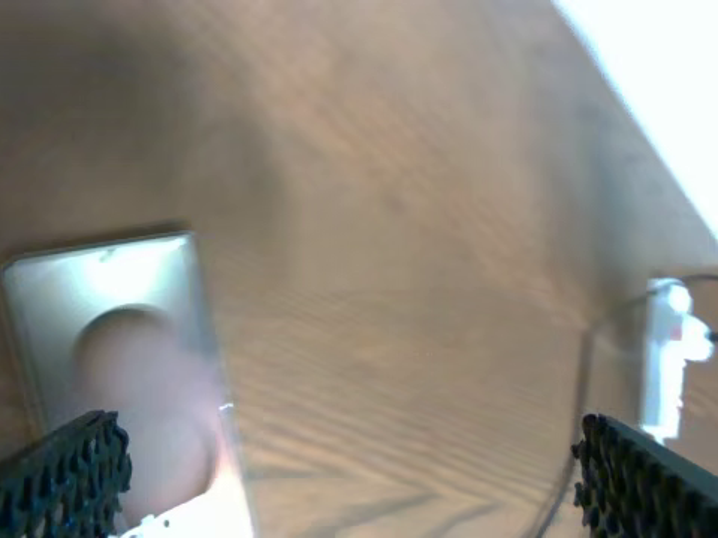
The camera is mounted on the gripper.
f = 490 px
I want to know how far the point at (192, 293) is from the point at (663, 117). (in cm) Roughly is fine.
70
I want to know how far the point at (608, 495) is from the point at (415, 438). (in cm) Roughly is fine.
27
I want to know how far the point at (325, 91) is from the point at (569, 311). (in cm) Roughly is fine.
35
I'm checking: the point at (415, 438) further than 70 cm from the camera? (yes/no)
no
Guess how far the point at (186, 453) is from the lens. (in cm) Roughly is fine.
24
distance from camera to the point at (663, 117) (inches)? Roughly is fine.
26
